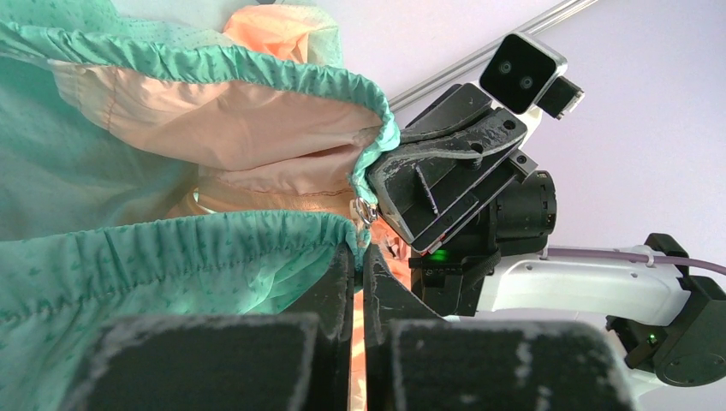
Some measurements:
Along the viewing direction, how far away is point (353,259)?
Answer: Approx. 125 mm
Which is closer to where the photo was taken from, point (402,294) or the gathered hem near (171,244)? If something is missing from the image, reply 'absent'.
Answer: Point (402,294)
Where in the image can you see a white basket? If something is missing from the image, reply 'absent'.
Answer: absent
